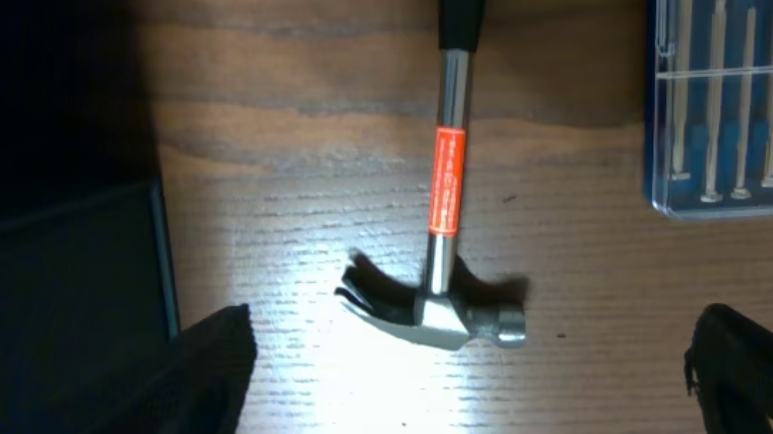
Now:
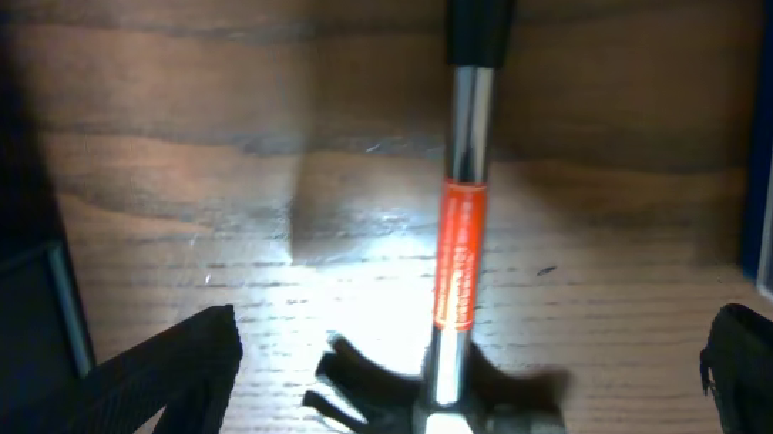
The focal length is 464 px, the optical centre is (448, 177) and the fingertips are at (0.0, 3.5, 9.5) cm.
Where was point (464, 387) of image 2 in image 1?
[451, 282]
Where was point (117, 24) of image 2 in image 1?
[214, 25]
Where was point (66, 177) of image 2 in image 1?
[167, 132]
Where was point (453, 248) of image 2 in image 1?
[443, 173]
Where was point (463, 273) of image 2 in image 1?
[450, 192]
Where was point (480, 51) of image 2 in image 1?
[462, 39]
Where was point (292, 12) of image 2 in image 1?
[334, 17]
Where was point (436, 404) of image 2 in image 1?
[431, 292]
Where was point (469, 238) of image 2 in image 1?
[454, 167]
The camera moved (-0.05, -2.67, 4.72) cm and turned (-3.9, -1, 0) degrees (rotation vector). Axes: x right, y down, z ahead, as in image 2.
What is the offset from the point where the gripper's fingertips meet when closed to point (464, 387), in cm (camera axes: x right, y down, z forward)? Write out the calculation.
In image 1: (451, 282)
Lens distortion: small
Without the rotation = (451, 282) rotated by (3.9, 1, 0) degrees = (459, 249)
Disparity in y = 249 - 387 = -138 px
Pixels from centre = 249 - 177 = 72 px
Depth = (focal length * move down - pixels from centre * move ahead) / disparity = (464 * (-2.67) - 72 * 4.72) / (-138) = (-1238.88 - 339.84) / (-138) = -1578.72 / (-138) = 11.4 cm
Right of the camera = (x - centre x) * depth / focal length = (464 - 448) * 11.4 / 464 = 0.4 cm
Down from the camera = (y - centre y) * depth / focal length = (387 - 177) * 11.4 / 464 = 5.2 cm
Offset = (right, down, depth) - fingertips = (0.4, 5.2, 11.4) - (0.0, 3.5, 9.5) = (0.4, 1.7, 1.9) cm
Is that point where the fingertips would close? no
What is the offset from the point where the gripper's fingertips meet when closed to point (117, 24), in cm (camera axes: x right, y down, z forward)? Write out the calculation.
In image 1: (214, 25)
Lens distortion: small
Without the rotation = (214, 25) rotated by (3.9, 1, 0) degrees = (218, -9)
Disparity in x = 218 - 117 = 101 px
Pixels from centre = 218 - 448 = -230 px
Depth = (focal length * move right - pixels from centre * move ahead) / disparity = (464 * (-0.05) - (-230) * 4.72) / 101 = (-23.2 - (-1085.6)) / 101 = 1062.4 / 101 = 10.5 cm
Right of the camera = (x - centre x) * depth / focal length = (117 - 448) * 10.5 / 464 = -7.5 cm
Down from the camera = (y - centre y) * depth / focal length = (24 - 177) * 10.5 / 464 = -3.5 cm
Offset = (right, down, depth) - fingertips = (-7.5, -3.5, 10.5) - (0.0, 3.5, 9.5) = (-7.5, -7.0, 1.0) cm
Is that point where the fingertips would close? no
